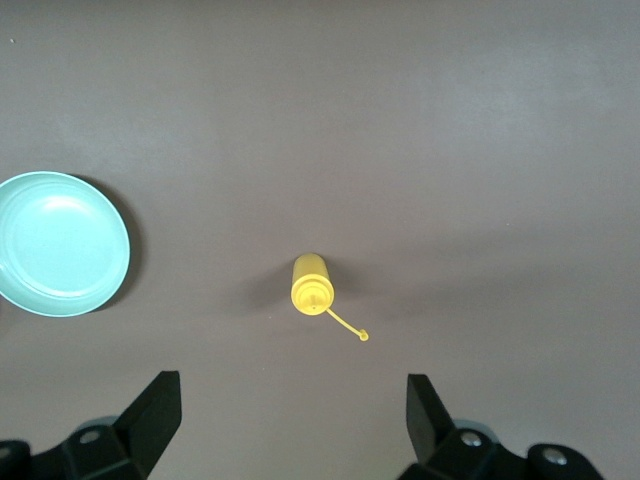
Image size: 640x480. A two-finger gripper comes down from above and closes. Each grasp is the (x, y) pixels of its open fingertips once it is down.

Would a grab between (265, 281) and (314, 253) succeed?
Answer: No

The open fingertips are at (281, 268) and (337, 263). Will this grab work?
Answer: No

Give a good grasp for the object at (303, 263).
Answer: [[291, 305], [329, 269]]

